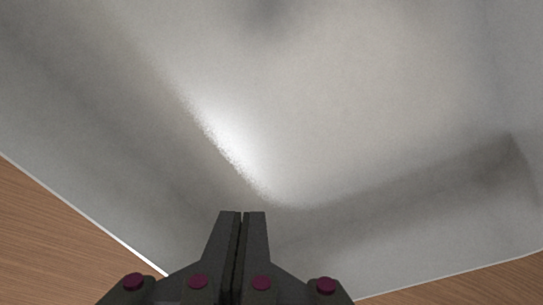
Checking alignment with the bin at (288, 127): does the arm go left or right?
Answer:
right
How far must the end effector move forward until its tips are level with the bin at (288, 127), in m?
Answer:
0.104
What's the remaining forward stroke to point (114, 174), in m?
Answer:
0.085
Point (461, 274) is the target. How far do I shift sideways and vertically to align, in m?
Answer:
0.188 to the right, then 0.157 down
